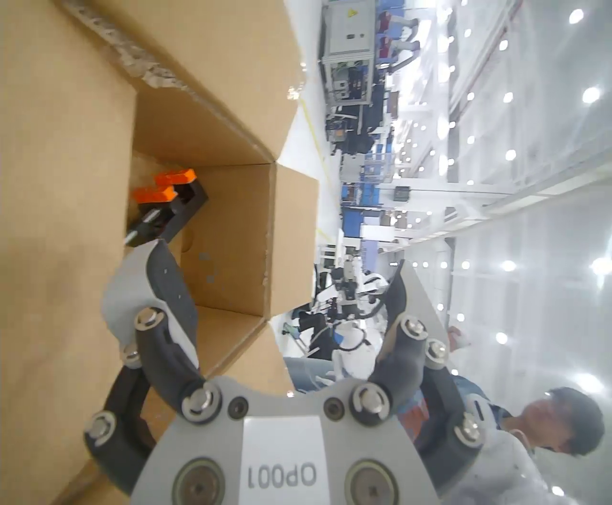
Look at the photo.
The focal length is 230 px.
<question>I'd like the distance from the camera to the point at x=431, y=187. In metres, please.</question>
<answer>Roughly 6.644 m</answer>
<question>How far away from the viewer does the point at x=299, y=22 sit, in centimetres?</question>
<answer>Roughly 265.6 cm</answer>
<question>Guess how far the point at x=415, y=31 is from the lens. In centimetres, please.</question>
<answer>Roughly 373.3 cm</answer>
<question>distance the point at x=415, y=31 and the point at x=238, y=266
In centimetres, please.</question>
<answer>Roughly 561.7 cm</answer>
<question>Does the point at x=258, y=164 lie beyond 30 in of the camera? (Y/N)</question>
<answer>N</answer>
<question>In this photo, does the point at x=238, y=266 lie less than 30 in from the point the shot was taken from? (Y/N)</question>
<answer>Y</answer>
